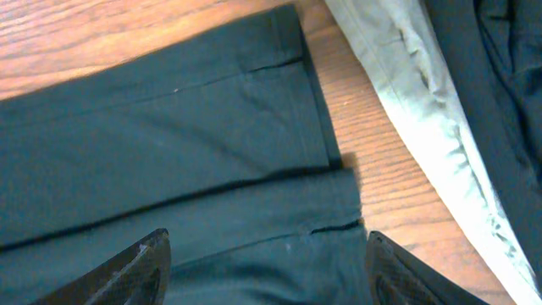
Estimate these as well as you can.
Operator: Could you estimate how far pixel 244,123 is from the camera in millimeters? A rough figure will do.
Robot: 229 millimetres.
Operator: In this picture, how far from the camera is pixel 283,124 in millimeters? A rough figure will do.
Robot: 224 millimetres.
Operator: I want to know how far pixel 314,69 is from the camera. Report lengths in millimeters. A rough figure will do.
Robot: 216 millimetres.
Operator: Compare the depth of pixel 458,58 and pixel 13,77; which is closer to the camera?
Robot: Pixel 458,58.
Operator: Less than 500 millimetres from the camera: is that where pixel 318,214 is?
Robot: Yes.
Operator: From the camera, how far is pixel 155,117 in millimeters? A rough figure will do.
Robot: 239 millimetres.
